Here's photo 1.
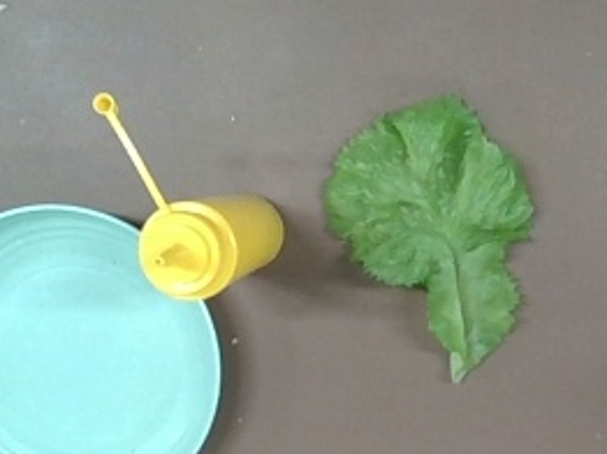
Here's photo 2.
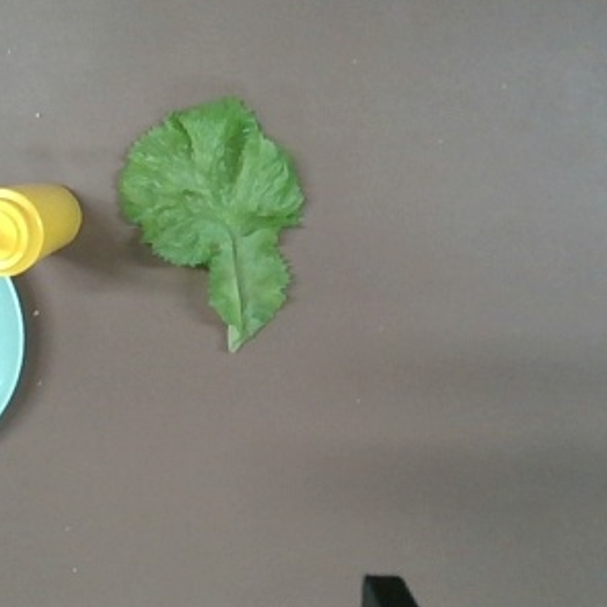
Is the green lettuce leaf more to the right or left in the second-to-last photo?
Right
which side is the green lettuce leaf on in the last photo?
Left
